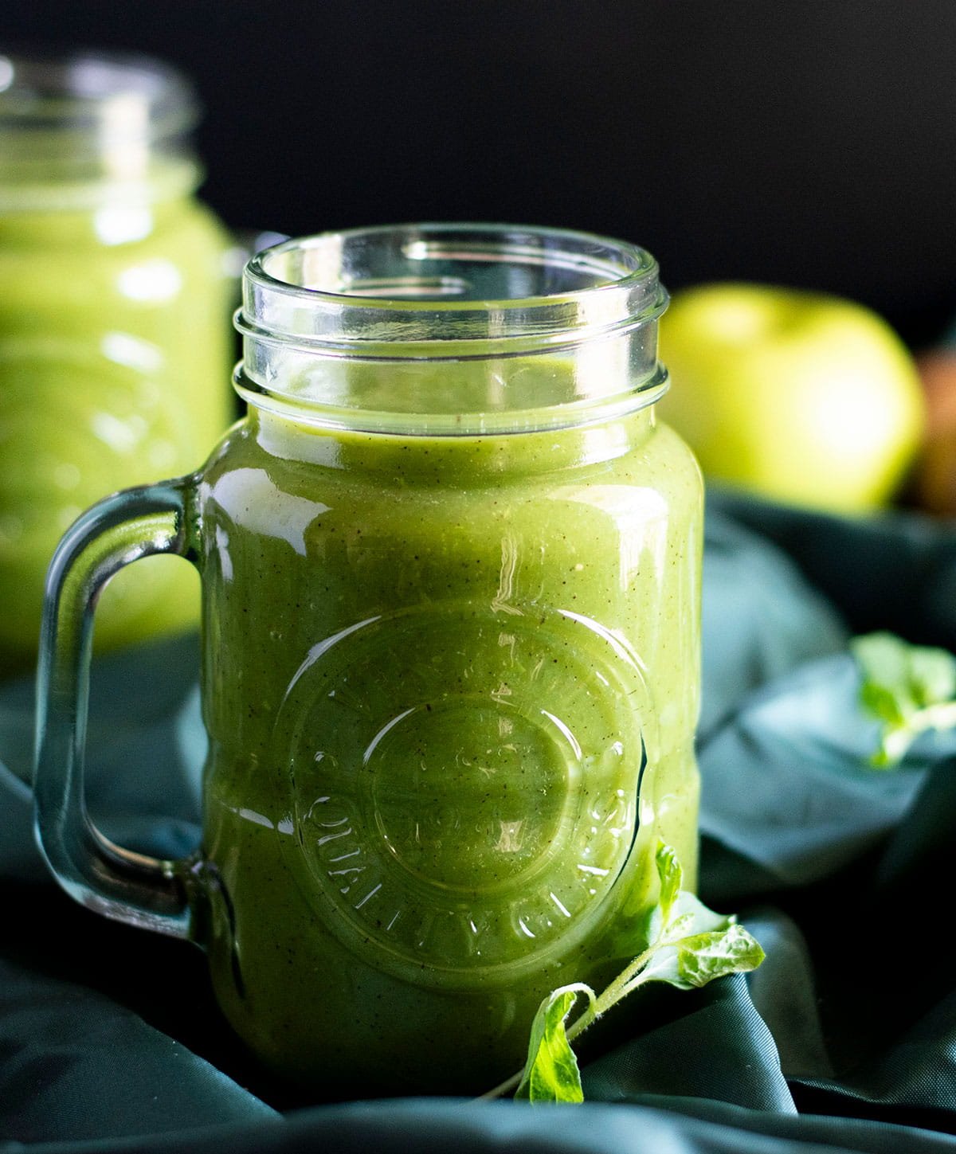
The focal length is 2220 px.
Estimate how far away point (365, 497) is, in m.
0.33
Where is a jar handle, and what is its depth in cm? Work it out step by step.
Location: (68, 704)
Opposite edges: (92, 909), (110, 496)
Apparent span = √((110 - 92)² + (909 - 496)²) = 413 px
Physical span ≈ 6.7 cm
Distance from the camera = focal length × physical span / apparent span = 2220 × 6.7 / 413 = 36.0 cm
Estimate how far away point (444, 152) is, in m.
0.77
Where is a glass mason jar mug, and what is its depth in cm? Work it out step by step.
Location: (417, 655)
Opposite edges: (341, 1091), (479, 232)
Apparent span = √((479 - 341)² + (1091 - 232)²) = 870 px
Physical span ≈ 13.3 cm
Distance from the camera = focal length × physical span / apparent span = 2220 × 13.3 / 870 = 33.9 cm
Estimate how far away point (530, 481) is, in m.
0.33
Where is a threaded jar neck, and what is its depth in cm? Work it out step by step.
Location: (450, 328)
Opposite edges: (239, 328), (655, 328)
Apparent span = 655 - 239 = 416 px
Physical span ≈ 6.4 cm
Distance from the camera = focal length × physical span / apparent span = 2220 × 6.4 / 416 = 34.2 cm
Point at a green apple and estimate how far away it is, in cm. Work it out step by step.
Location: (792, 393)
Opposite edges: (660, 323), (912, 457)
Apparent span = √((912 - 660)² + (457 - 323)²) = 285 px
Physical span ≈ 8.1 cm
Distance from the camera = focal length × physical span / apparent span = 2220 × 8.1 / 285 = 63.1 cm
